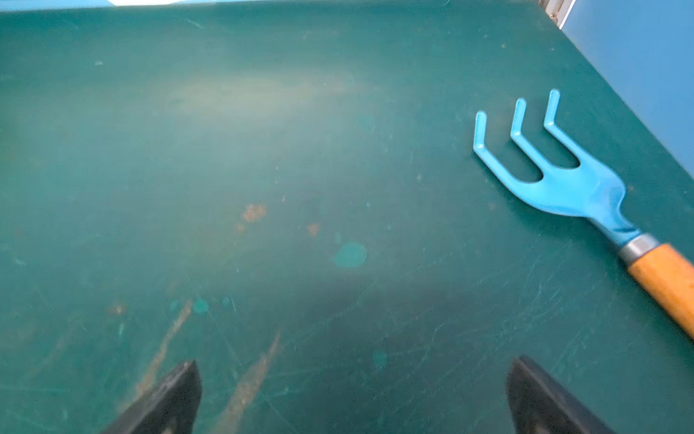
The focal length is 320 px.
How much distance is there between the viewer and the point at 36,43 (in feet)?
1.036

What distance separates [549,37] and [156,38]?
1.336 ft

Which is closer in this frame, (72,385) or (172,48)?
(72,385)

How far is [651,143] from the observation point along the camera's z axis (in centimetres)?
23.4

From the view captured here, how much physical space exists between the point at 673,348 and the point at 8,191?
1.324 feet

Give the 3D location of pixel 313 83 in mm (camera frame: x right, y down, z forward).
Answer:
(-30, -112, 275)

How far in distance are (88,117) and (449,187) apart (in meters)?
0.292

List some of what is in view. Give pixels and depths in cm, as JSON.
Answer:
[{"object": "rake", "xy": [575, 190], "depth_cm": 20.1}]

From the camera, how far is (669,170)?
220 mm

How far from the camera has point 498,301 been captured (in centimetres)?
17.3

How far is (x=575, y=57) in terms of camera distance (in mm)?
293

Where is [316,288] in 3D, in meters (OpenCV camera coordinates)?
(-0.017, 0.036, 0.178)

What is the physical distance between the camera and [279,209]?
206 millimetres

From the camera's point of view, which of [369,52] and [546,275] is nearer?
[546,275]

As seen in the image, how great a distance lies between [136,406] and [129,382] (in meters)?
0.098

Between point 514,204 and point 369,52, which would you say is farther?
point 369,52

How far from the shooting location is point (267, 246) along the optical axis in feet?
0.630

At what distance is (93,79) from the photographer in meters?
0.282
